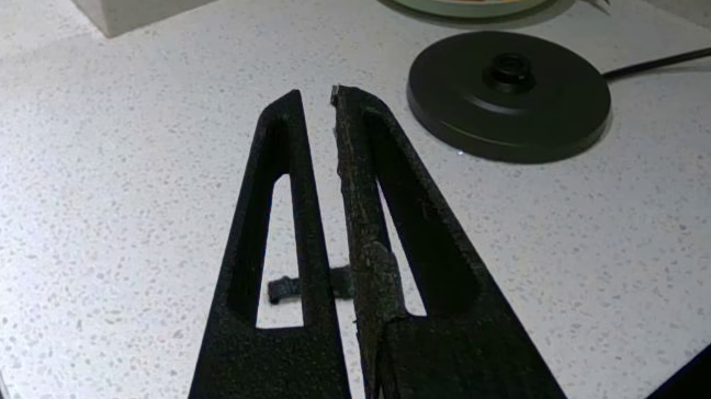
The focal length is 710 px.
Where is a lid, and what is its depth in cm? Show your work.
Pixel: (508, 93)
Edges: (408, 83), (609, 110)
Size in the image = √((609 − 408)² + (110 − 83)²) = 203 px
True size ≈ 13.7 cm
Depth = focal length × true size / size in the image = 710 × 13.7 / 203 = 47.9 cm
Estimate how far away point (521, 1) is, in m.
0.57
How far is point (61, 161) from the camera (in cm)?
48.3
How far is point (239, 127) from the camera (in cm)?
50.6
